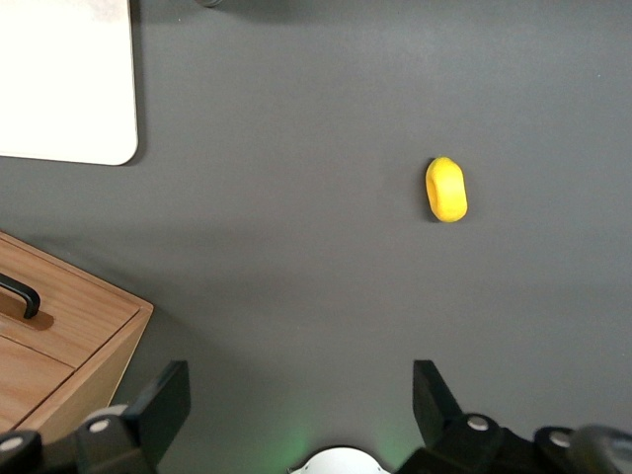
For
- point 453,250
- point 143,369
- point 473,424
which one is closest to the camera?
point 473,424

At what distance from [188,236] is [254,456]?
406mm

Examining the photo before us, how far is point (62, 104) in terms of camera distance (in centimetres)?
48.2

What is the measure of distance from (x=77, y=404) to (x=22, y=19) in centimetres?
45.8

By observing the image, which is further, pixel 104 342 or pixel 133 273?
pixel 133 273

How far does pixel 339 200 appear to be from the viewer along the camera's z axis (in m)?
0.52

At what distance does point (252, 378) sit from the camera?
606mm

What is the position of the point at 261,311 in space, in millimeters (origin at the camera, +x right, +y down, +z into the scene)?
(-89, 111, 571)

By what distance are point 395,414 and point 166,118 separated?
569 millimetres

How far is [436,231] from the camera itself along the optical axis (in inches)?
21.02

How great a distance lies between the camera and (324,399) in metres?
0.62

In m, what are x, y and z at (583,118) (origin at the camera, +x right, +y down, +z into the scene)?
(0.342, -0.156, 0.490)

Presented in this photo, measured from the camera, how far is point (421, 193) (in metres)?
0.52

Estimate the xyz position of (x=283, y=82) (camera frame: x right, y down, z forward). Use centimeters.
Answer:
(-4.6, -19.5, 47.6)

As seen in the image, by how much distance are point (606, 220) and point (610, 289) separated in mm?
111

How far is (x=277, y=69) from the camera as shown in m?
0.47

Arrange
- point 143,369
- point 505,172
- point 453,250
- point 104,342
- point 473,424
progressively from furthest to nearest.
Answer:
1. point 143,369
2. point 453,250
3. point 505,172
4. point 104,342
5. point 473,424

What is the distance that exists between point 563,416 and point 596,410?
0.06m

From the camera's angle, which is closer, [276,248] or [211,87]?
[211,87]

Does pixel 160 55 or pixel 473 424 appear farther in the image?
pixel 160 55

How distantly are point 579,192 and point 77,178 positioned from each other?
685 mm

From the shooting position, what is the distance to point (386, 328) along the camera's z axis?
1.901 feet

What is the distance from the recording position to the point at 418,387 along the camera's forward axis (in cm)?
12.8
